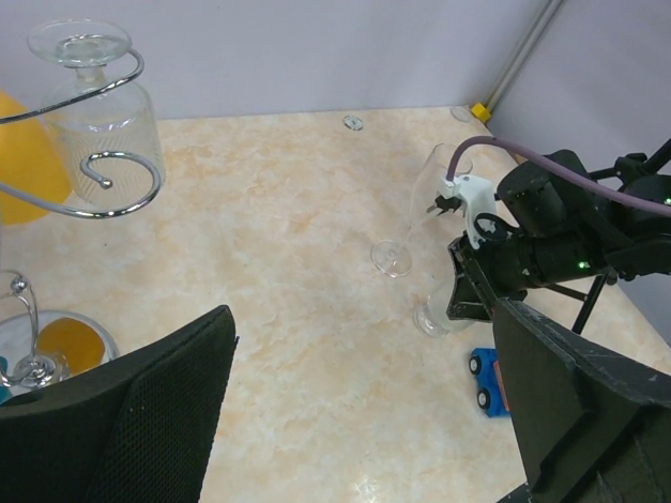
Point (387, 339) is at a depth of 24.6 inches.
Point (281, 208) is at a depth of 28.3 inches.
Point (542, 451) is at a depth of 4.2 inches.
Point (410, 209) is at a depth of 31.3 inches.
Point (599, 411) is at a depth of 3.2 inches.
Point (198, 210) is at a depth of 26.5 inches.
